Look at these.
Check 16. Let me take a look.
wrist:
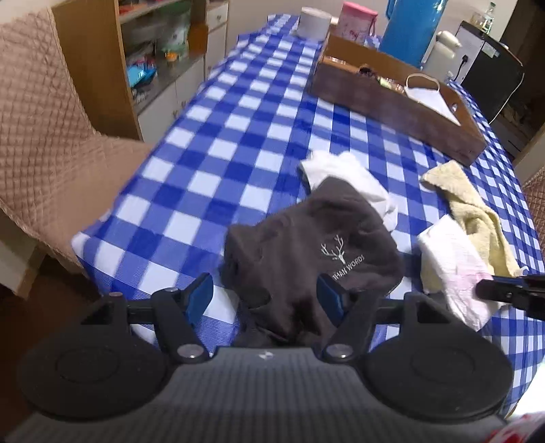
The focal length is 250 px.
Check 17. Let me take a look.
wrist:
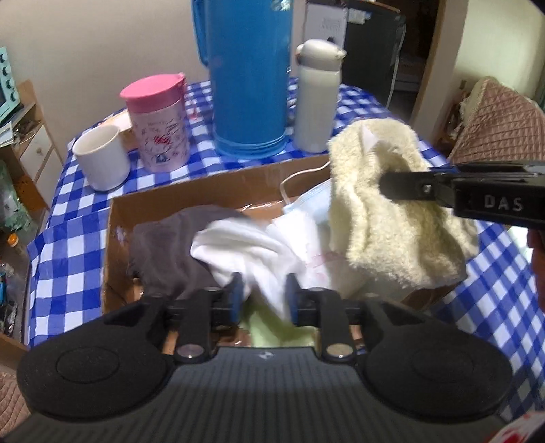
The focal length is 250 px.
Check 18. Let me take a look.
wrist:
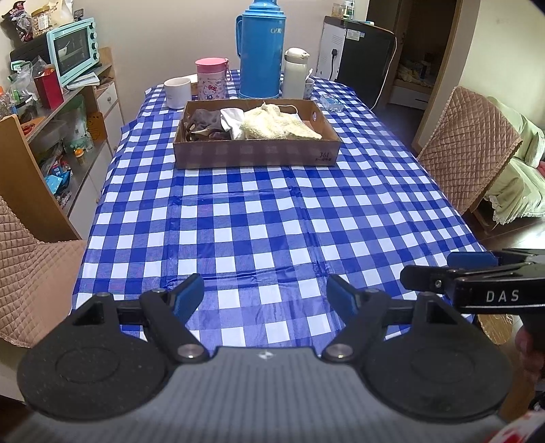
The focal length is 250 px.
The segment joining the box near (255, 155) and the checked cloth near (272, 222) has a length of 15.4 cm.
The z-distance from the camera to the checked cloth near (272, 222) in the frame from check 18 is 42.2 cm.
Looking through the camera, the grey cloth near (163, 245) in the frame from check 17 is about 21.7 cm away.
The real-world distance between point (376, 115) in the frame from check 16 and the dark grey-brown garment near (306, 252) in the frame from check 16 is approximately 30.1 cm.
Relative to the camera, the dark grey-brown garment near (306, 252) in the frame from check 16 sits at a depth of 19.3 cm.
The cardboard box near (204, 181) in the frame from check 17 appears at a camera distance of 28.0 cm.
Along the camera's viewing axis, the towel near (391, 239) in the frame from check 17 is 14.5 cm out.
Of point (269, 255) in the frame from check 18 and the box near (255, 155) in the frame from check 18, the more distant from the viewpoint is the box near (255, 155) in the frame from check 18.
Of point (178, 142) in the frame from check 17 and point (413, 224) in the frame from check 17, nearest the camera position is point (413, 224) in the frame from check 17.
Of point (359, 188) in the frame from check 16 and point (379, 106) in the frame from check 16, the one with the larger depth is point (379, 106) in the frame from check 16.
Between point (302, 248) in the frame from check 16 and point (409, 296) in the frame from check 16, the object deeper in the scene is point (302, 248) in the frame from check 16.
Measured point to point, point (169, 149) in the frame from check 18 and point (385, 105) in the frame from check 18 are 306.6 cm apart.
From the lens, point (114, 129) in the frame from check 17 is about 33.0 cm away.
